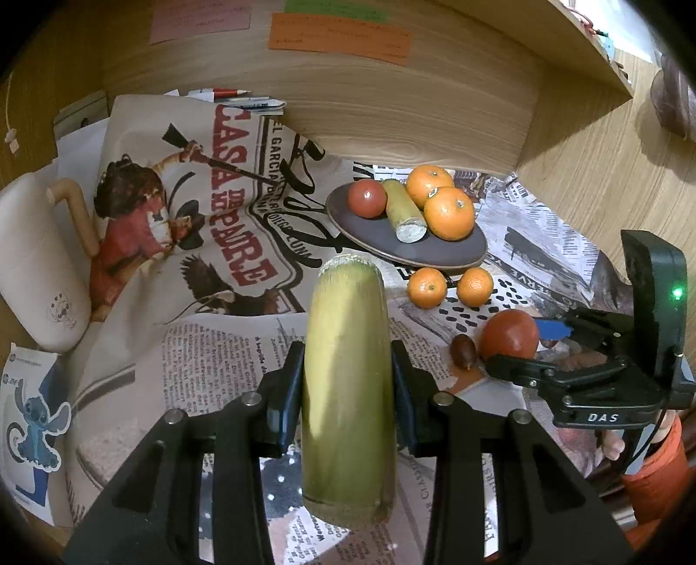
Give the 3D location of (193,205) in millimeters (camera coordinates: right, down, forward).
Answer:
(-165, -80, 243)

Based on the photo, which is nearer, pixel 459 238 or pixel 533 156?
pixel 459 238

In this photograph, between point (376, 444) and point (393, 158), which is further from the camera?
point (393, 158)

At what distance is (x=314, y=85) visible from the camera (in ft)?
1.004

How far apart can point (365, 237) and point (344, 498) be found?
0.240 metres

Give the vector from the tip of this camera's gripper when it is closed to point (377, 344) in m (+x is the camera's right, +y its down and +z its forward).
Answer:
(0.012, -0.010, -0.030)

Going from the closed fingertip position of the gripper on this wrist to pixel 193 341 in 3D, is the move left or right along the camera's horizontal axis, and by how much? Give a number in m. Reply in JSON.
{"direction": "left", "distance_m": 0.103}

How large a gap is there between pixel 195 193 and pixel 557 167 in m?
0.604

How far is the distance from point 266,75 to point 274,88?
0.081 feet

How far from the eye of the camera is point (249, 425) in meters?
0.066

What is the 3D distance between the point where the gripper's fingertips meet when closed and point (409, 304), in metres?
0.113

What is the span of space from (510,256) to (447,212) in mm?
130

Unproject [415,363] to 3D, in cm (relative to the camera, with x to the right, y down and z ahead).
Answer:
(4.8, 5.9, 17.9)

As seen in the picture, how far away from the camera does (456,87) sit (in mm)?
341

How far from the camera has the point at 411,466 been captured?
120 millimetres

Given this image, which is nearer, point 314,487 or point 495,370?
point 314,487

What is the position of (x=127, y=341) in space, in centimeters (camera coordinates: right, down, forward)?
(-15.3, 4.3, 13.5)

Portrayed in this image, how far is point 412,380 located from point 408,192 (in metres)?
0.293

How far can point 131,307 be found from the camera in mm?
156

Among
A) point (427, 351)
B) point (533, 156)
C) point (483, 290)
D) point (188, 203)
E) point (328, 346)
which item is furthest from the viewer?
point (533, 156)

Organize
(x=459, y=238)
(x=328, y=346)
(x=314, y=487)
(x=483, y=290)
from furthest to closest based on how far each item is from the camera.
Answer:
(x=459, y=238)
(x=483, y=290)
(x=328, y=346)
(x=314, y=487)

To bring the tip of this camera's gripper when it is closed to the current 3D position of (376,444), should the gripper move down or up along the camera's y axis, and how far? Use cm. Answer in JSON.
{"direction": "down", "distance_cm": 1.9}

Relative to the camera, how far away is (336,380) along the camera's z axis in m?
0.088

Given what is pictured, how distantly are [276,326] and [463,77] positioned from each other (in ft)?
1.564

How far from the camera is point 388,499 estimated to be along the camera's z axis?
0.066 m

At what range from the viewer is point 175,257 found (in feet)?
0.715

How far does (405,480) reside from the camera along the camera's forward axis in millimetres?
114
